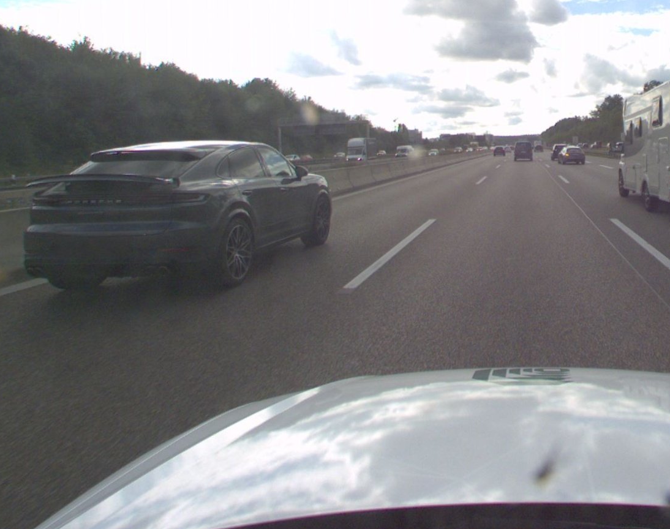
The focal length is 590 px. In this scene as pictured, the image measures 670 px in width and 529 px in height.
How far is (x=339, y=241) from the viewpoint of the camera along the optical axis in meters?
10.2

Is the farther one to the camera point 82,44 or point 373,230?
point 82,44

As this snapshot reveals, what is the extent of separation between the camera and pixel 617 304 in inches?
208

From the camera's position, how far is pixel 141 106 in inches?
3329

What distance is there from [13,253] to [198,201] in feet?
6.52

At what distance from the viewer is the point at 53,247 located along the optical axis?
4.99 meters

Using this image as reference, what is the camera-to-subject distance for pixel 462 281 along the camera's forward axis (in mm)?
6622

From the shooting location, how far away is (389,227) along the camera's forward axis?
38.4ft

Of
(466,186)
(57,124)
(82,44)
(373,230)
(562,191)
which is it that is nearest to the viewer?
(373,230)

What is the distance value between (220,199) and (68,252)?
2150mm

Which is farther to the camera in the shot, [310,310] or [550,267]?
[550,267]

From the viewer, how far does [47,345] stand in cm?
512

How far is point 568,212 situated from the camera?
487 inches

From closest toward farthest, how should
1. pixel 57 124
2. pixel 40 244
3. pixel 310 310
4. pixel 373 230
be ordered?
pixel 40 244, pixel 310 310, pixel 373 230, pixel 57 124

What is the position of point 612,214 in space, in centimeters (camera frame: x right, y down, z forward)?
(579, -88, 1162)

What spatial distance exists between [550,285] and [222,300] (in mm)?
3400

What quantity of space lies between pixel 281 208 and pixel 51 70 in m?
77.4

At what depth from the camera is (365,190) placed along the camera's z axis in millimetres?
22244

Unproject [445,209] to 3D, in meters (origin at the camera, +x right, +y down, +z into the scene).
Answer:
(2.67, -1.22, 14.23)

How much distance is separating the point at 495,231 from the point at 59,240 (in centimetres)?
710

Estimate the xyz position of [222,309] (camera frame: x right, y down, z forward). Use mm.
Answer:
(-974, 388, 6559)

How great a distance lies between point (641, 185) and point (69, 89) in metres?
79.4

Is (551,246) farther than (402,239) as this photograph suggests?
No
